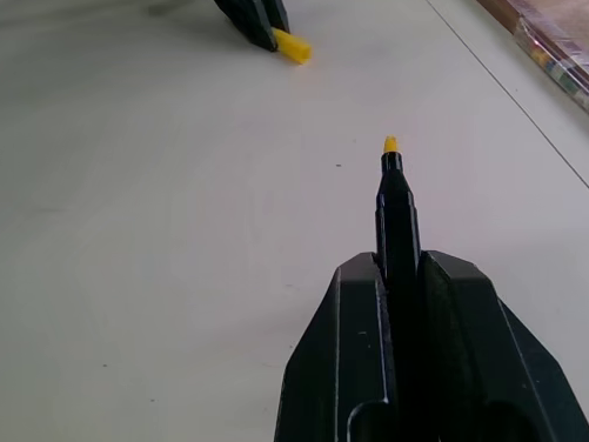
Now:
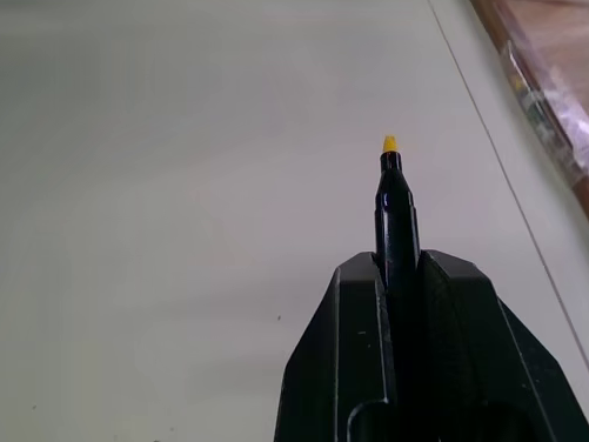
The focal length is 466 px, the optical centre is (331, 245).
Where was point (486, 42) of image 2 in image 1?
[495, 25]
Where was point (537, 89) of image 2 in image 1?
[565, 58]
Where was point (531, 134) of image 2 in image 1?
[570, 102]
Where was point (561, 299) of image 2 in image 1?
out of view
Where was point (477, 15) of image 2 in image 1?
[479, 2]
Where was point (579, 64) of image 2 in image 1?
out of view
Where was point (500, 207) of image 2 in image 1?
[561, 184]
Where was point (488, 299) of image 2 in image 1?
on the gripper
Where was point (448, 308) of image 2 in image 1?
on the gripper
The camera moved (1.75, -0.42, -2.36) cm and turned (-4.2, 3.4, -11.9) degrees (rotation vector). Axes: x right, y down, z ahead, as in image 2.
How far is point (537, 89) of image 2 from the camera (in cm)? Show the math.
In image 1: (565, 58)
Lens distortion: small
With the camera's turn undone = (565, 58) rotated by (4.2, -3.4, 11.9) degrees = (574, 74)
Shift in x = 574 - 537 = 37 px
Pixels from centre = 574 - 331 = 243 px
Depth = (focal length * move right - pixels from centre * move ahead) / shift = (466 * 1.75 - 243 * (-2.36)) / 37 = (815.5 - (-573.48)) / 37 = 1388.98 / 37 = 37.5 cm
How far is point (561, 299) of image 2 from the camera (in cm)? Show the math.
In image 1: out of view, so can't triangulate
Estimated depth ≈ 28.3 cm
